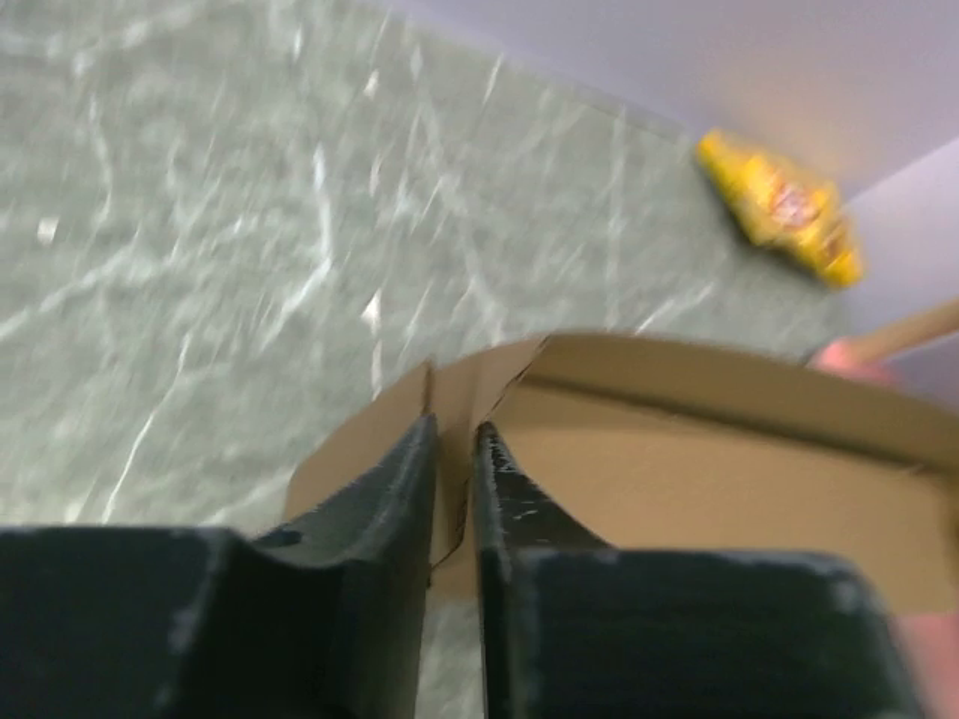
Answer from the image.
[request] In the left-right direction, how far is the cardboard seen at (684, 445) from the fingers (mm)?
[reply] 79 millimeters right, roughly.
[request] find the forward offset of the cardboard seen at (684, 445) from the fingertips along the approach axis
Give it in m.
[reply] Looks like 0.029 meters.
